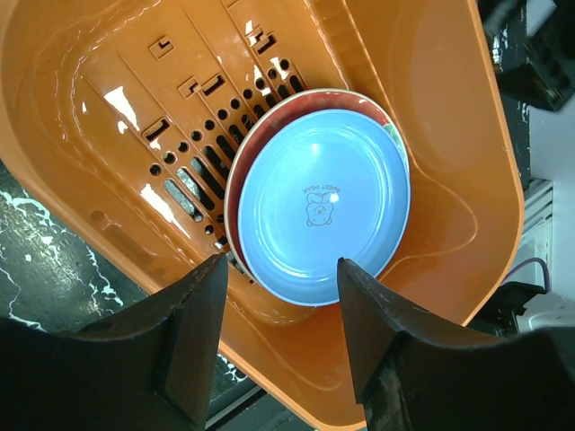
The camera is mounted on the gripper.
lens-to-red-and-green patterned plate at (269, 121) distance = 12.2 inches
depth reading for the light blue plate at (319, 206) = 14.5 inches
lateral correction for the light blue plate at (319, 206) = Right 1.3 inches
